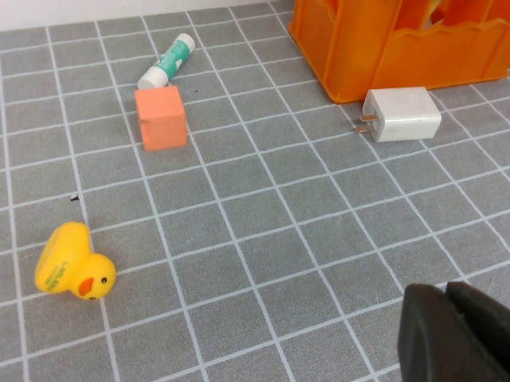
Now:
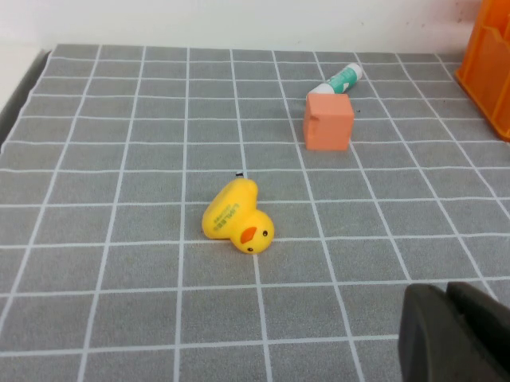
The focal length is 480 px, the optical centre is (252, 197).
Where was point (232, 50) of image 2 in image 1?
[48, 27]
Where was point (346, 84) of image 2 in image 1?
[179, 61]
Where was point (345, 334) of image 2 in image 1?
[197, 363]
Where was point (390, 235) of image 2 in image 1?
[234, 239]
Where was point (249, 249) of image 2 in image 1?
[91, 298]
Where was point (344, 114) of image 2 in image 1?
[175, 114]
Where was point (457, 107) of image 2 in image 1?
[292, 69]
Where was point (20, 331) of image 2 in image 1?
out of view
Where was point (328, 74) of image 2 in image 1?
[161, 46]
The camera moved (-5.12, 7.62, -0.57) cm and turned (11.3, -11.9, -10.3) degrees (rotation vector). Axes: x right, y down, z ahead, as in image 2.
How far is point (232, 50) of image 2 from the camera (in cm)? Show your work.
In image 1: (48, 27)
Lens distortion: small
Without the rotation = (48, 27) rotated by (-11.3, 11.9, 10.3) degrees = (186, 113)
Disparity in y = 113 - 50 = 63 px
Pixels from centre = 113 - 197 = -84 px
Depth = (focal length * move down - pixels from centre * move ahead) / disparity = (480 * 7.62 - (-84) * (-0.57)) / 63 = (3657.6 - 47.88) / 63 = 3609.72 / 63 = 57.3 cm
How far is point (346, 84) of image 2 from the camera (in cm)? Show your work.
In image 1: (179, 61)
Lens distortion: small
Without the rotation = (179, 61) rotated by (-11.3, 11.9, 10.3) degrees = (296, 158)
Disparity in y = 158 - 84 = 74 px
Pixels from centre = 158 - 197 = -39 px
Depth = (focal length * move down - pixels from centre * move ahead) / disparity = (480 * 7.62 - (-39) * (-0.57)) / 74 = (3657.6 - 22.23) / 74 = 3635.37 / 74 = 49.1 cm
